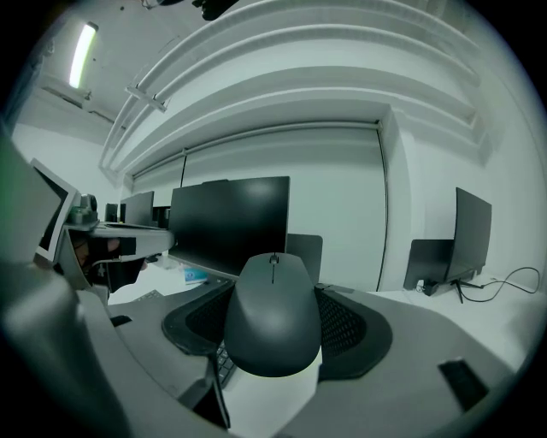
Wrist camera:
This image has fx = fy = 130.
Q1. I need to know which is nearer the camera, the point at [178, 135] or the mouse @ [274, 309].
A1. the mouse @ [274, 309]

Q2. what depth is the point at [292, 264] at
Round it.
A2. 11 centimeters

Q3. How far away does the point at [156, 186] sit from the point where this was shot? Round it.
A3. 123 centimeters

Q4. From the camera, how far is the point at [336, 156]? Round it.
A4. 72 centimeters

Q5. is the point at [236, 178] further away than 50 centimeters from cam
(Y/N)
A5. Y

